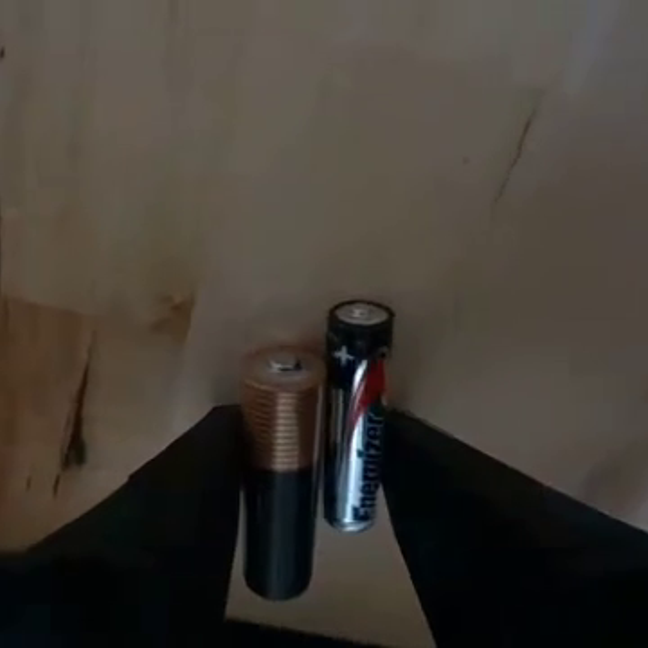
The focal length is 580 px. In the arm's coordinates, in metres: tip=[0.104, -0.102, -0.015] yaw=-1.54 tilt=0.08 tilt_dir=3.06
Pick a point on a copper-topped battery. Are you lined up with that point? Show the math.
Copper-topped battery: at (281, 472)
Going straight down, the gripper lands at: (309, 430)
Offset right in the image ≈ -0.006 m
Offset up in the image ≈ 0.003 m
Image right, in the arm's axes = (cos(yaw), sin(yaw)) = (cos(-1.54), sin(-1.54)) = (0.031, -1.000)
Image up, in the arm's axes = (-sin(yaw), cos(yaw)) = (1.000, 0.031)
Move = offset right × image right + offset up × image up = -0.006 × (0.031, -1.000) + 0.003 × (1.000, 0.031) = (0.003, 0.006) m
Target = tip + move = (0.104, -0.102) + (0.003, 0.006) = (0.107, -0.096) m
Length of the move = √(0.003² + 0.006²) = 0.007 m
Lined up (within 0.02 m)? 0.007 < 0.02, so yes
